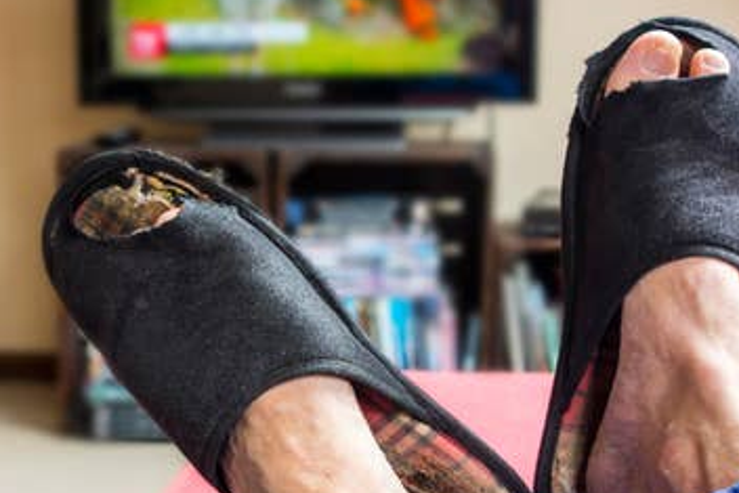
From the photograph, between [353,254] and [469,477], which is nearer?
[469,477]

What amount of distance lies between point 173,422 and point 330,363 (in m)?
0.08

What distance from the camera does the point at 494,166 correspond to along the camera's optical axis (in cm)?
216

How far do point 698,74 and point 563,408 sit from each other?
0.19m

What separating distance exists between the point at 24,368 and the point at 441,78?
833mm

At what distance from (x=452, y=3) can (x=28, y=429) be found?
97 centimetres

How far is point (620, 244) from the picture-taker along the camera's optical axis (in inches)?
26.8

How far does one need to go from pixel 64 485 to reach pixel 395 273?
0.53 m

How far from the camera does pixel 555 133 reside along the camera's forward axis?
743 millimetres

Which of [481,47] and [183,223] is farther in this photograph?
[481,47]

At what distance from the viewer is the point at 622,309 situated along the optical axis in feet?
2.20

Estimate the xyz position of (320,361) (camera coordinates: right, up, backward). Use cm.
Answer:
(-2, -5, -61)

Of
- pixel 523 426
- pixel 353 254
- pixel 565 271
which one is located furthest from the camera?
pixel 353 254

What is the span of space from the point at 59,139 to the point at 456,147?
753 mm

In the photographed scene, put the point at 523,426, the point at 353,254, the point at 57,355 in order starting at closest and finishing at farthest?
1. the point at 523,426
2. the point at 353,254
3. the point at 57,355

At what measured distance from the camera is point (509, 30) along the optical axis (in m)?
2.29

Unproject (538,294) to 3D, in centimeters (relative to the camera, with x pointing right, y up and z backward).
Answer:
(9, -3, -75)

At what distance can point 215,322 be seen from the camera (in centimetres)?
63

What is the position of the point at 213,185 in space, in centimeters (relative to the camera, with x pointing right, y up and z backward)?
(-7, 3, -65)

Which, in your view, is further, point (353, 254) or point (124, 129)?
point (124, 129)

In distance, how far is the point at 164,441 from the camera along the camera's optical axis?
1.75 ft

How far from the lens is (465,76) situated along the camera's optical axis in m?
2.31

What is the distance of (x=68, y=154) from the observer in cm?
205
